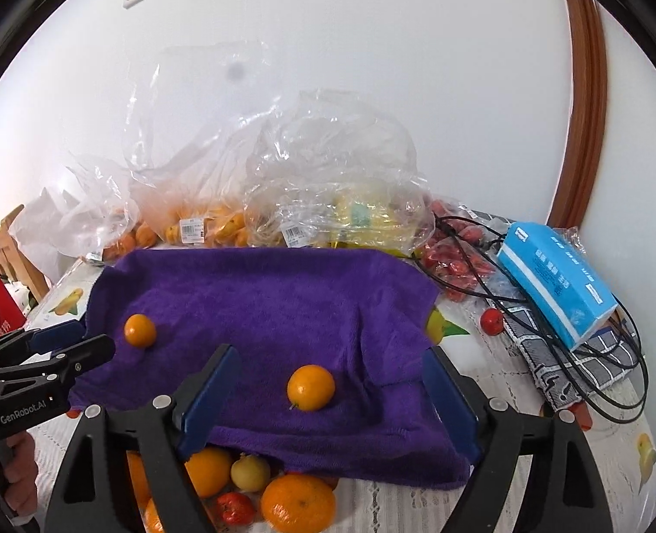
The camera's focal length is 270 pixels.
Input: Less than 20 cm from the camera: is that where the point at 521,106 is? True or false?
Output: False.
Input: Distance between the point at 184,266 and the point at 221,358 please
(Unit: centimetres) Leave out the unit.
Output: 24.9
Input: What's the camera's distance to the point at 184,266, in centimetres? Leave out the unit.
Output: 29.7
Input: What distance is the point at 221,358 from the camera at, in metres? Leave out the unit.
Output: 0.091
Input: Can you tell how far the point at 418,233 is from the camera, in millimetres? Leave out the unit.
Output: 250
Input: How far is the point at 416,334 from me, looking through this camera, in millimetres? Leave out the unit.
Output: 187
